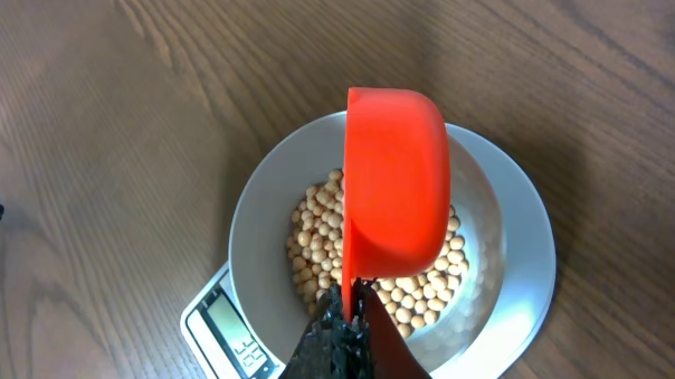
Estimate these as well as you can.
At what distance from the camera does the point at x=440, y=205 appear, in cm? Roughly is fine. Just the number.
9
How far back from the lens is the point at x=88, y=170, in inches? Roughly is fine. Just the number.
13
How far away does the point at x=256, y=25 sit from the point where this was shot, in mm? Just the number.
321
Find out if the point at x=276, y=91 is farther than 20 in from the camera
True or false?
false
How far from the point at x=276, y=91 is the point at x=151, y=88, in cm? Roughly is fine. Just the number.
13
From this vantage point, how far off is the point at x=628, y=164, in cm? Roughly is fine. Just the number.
20
